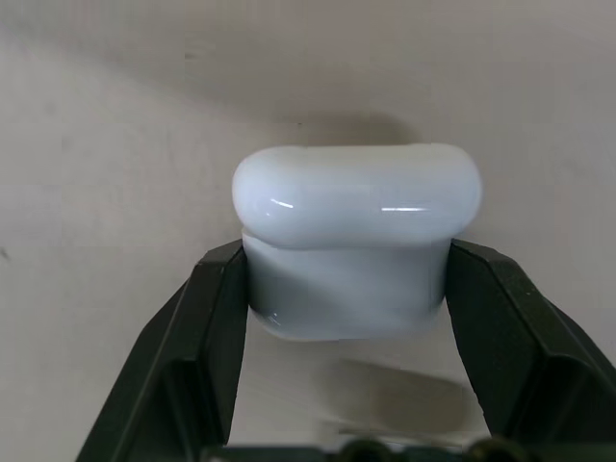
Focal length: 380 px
- Tell me if the small glossy white rounded case at (351, 225) would slide into a 27mm opening without touching the sides. Reply YES or NO.
= NO
